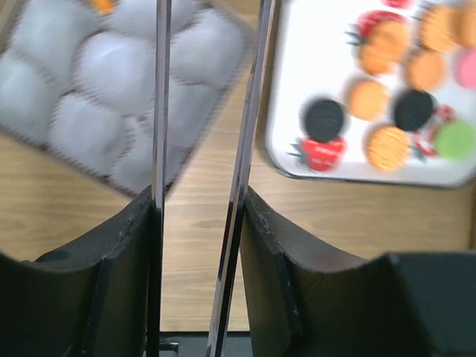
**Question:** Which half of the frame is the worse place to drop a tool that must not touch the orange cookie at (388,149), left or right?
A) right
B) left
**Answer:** A

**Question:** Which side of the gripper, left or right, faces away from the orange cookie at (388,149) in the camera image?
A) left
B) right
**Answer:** A

